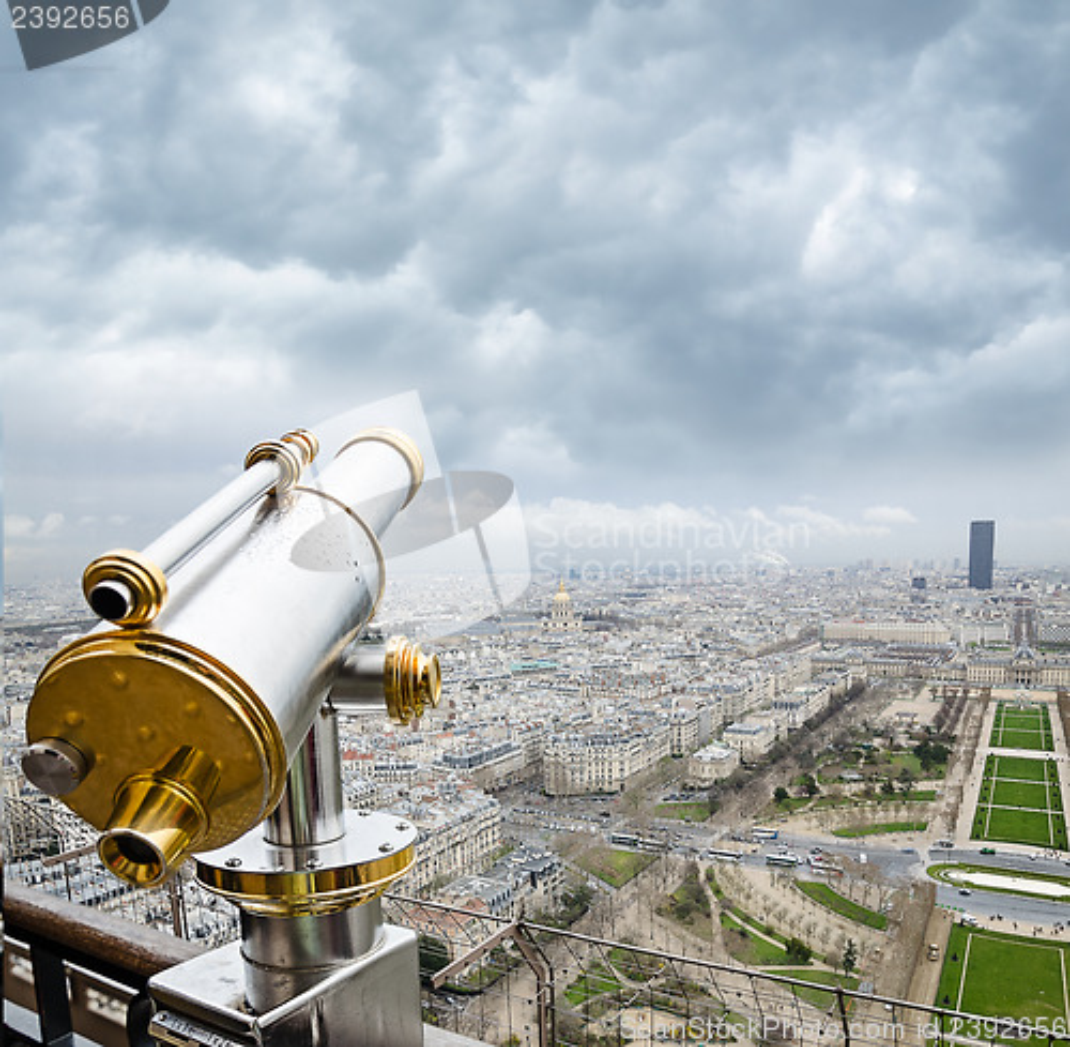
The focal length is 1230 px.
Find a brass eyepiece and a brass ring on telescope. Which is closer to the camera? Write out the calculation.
Brass eyepiece: at (159, 818), depth: about 92.7 cm
Brass ring on telescope: at (304, 885), depth: about 116.8 cm
Compare the depths: 92.7 < 116.8
Closer to the camera: brass eyepiece
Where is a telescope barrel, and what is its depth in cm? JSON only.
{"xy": [225, 662], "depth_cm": 94.9}
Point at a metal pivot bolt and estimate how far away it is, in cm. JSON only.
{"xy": [54, 767], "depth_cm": 95.3}
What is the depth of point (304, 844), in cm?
119.5
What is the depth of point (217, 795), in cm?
96.2
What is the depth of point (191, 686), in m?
0.93
